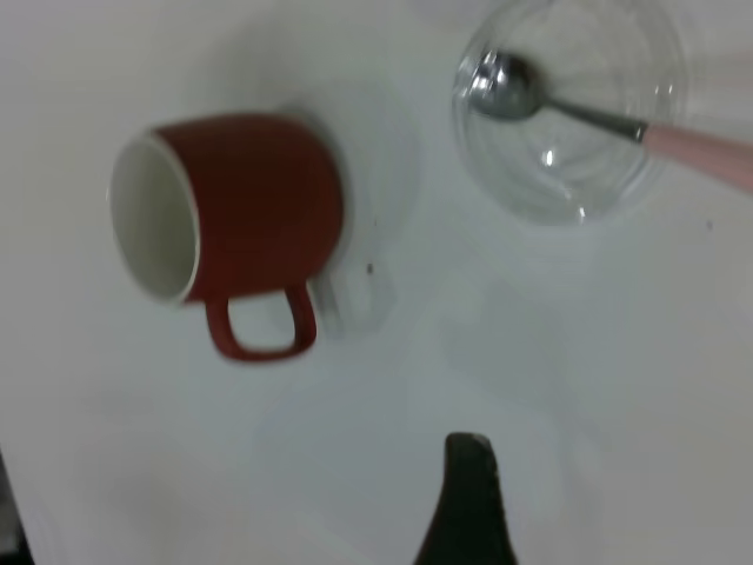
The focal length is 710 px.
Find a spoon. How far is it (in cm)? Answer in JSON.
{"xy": [508, 88], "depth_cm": 28.9}
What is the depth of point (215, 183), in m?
0.31
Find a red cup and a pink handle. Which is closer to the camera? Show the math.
Red cup: at (226, 203), depth ≈ 30.9 cm
Pink handle: at (725, 159), depth ≈ 24.0 cm
Comparison: 24.0 < 30.9
Answer: pink handle
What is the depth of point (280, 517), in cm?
46.6
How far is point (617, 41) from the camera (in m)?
0.26
